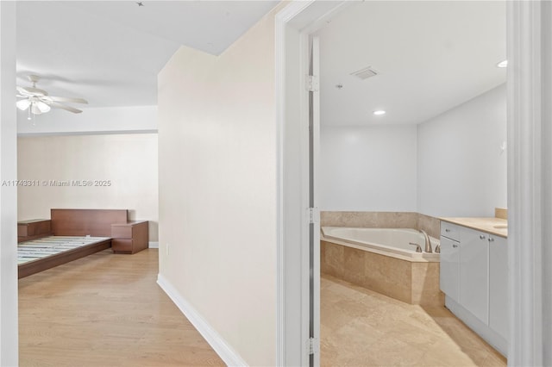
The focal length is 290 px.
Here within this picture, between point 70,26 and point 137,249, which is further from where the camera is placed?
point 137,249

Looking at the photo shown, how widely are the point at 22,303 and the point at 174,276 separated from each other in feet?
5.15

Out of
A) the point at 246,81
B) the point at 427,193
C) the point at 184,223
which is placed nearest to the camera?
the point at 246,81

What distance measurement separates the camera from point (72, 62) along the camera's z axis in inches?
123

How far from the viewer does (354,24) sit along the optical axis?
183cm

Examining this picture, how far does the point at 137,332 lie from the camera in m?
2.42

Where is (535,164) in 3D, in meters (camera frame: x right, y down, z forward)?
(0.56, -0.04, 0.61)

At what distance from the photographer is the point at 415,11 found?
1.68 metres

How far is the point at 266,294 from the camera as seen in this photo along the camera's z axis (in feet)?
5.46

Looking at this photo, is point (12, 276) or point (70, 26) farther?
point (70, 26)

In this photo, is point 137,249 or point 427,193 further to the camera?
point 137,249

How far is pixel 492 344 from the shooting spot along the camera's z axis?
224 centimetres

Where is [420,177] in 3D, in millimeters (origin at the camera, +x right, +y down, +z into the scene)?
(2400, -107, 4754)

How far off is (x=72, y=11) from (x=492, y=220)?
4127 millimetres

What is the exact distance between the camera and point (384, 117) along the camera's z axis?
4430 millimetres

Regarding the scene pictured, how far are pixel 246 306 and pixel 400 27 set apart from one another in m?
2.06

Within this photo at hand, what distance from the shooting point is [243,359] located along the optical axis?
6.09 ft

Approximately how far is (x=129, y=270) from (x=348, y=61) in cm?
407

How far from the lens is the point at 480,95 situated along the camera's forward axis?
3223mm

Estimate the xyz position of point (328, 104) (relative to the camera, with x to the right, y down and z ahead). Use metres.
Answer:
(0.68, -1.03, 3.74)

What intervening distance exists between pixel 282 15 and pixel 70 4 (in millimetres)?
1346

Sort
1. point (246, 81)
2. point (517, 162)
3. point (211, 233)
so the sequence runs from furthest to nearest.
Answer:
point (211, 233) → point (246, 81) → point (517, 162)

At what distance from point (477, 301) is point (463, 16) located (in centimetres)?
211
